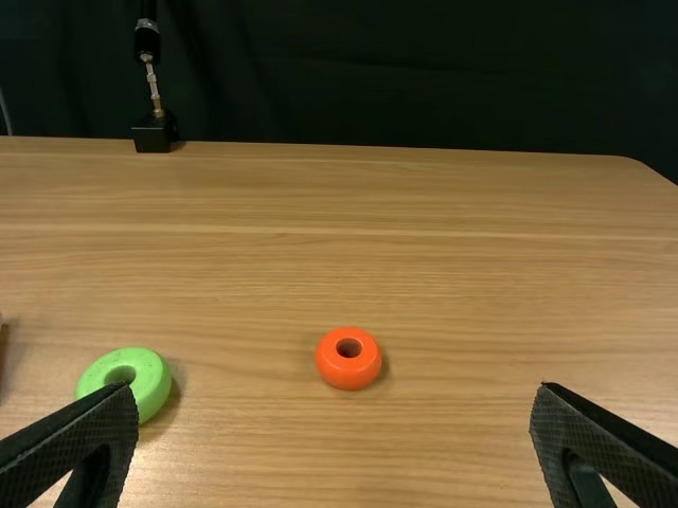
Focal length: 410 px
Estimate the camera's range to pixel <105, 297>. A rough figure will do. 33 centimetres.
Does pixel <500, 112> sit beyond the 100 centimetres mark from the camera? Write 1 for yes and 0 for no. 0
Would you say pixel <130, 273> or pixel <37, 442> is farther from the camera? Pixel <130, 273>.
Does pixel <640, 415> fall at a range of less than 10 centimetres from the camera? Write 1 for yes and 0 for no. 0
